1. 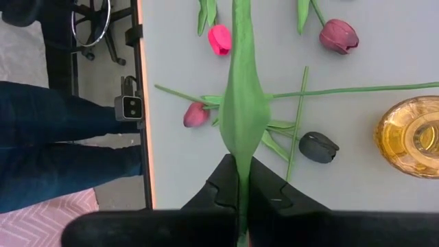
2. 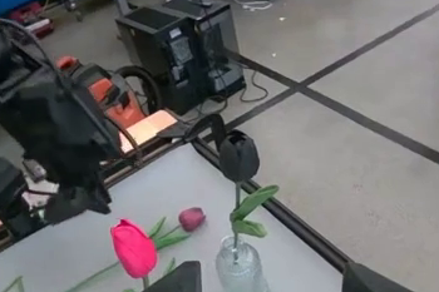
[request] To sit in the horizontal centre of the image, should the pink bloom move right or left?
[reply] right
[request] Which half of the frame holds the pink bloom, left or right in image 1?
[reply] right
